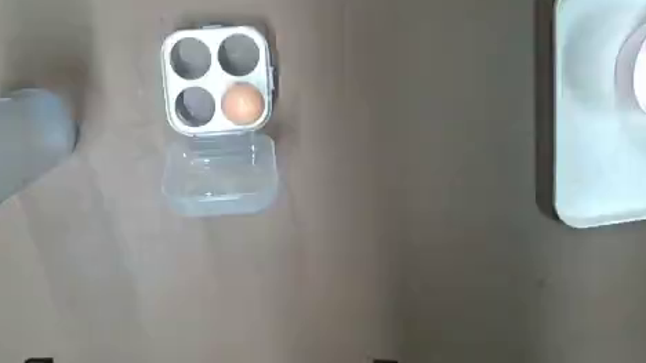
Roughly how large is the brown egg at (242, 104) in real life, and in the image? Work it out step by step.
Physical span ≈ 3.9 cm
Edge pixels: (233, 85), (252, 122)
Apparent span = √((252 − 233)² + (122 − 85)²) = 42 px
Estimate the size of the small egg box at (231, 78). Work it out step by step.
Physical span ≈ 10.6 cm
Edge pixels: (163, 85), (272, 75)
Apparent span = √((272 − 163)² + (85 − 75)²) = 109 px
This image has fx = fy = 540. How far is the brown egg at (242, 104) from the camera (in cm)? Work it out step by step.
Depth = focal length × physical span / apparent span = 540 × 3.9 / 42 = 50.1 cm
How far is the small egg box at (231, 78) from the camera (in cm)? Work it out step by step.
Depth = focal length × physical span / apparent span = 540 × 10.6 / 109 = 52.5 cm
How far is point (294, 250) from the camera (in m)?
0.600
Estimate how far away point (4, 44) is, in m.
0.540
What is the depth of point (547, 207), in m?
0.586
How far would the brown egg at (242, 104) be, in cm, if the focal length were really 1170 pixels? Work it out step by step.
Depth = focal length × physical span / apparent span = 1170 × 3.9 / 42 = 108.6 cm
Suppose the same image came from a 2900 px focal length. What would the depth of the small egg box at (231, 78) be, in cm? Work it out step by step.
Depth = focal length × physical span / apparent span = 2900 × 10.6 / 109 = 282.0 cm
